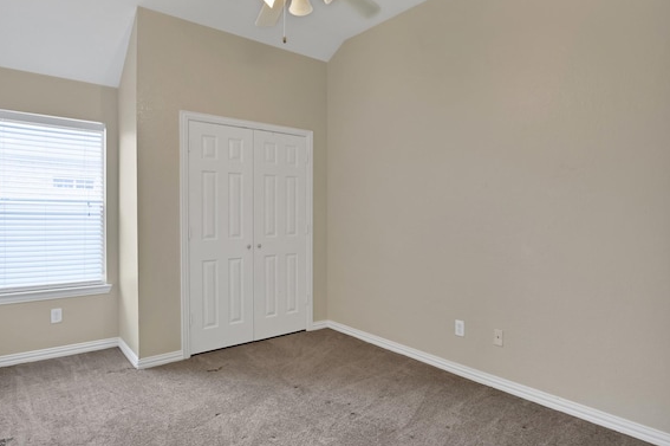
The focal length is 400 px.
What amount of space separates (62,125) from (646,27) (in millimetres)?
4215

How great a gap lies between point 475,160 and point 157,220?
251 cm

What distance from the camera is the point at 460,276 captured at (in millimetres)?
3062

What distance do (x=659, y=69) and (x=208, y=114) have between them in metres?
3.09

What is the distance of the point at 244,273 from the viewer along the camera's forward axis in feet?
12.2

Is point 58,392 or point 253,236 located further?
point 253,236

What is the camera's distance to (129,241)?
336 centimetres

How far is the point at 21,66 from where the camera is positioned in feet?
10.6

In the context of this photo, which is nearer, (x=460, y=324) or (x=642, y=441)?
(x=642, y=441)

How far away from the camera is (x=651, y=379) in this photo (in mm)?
2194

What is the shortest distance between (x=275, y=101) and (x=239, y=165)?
74cm

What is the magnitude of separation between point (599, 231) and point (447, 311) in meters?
1.22

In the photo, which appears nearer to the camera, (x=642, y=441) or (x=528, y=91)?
(x=642, y=441)

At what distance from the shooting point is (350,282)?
4027 millimetres

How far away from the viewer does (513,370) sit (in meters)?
2.75

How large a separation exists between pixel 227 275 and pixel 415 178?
1.85m

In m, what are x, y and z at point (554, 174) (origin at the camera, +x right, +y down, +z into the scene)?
(1.37, -0.30, 2.53)

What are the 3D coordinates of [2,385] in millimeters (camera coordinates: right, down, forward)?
(-2366, 1154, 2870)

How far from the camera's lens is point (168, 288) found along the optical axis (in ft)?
10.9

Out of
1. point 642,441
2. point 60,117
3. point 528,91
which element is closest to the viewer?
point 642,441

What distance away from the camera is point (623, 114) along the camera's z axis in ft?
7.37

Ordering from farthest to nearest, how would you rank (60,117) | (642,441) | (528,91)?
(60,117) → (528,91) → (642,441)

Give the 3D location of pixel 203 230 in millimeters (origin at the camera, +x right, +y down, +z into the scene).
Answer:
(-1131, 62, 3480)
